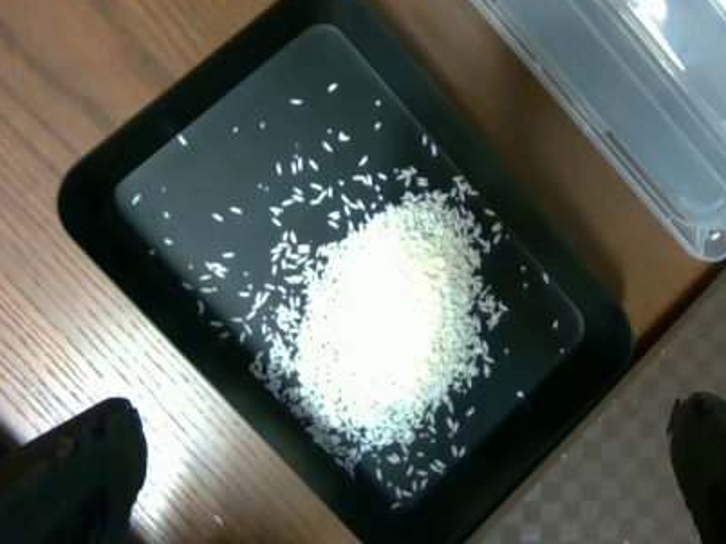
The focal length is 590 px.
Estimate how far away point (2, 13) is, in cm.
31.5
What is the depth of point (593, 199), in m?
0.365
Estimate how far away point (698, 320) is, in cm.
37.0
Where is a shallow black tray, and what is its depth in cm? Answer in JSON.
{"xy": [188, 158], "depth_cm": 32.5}
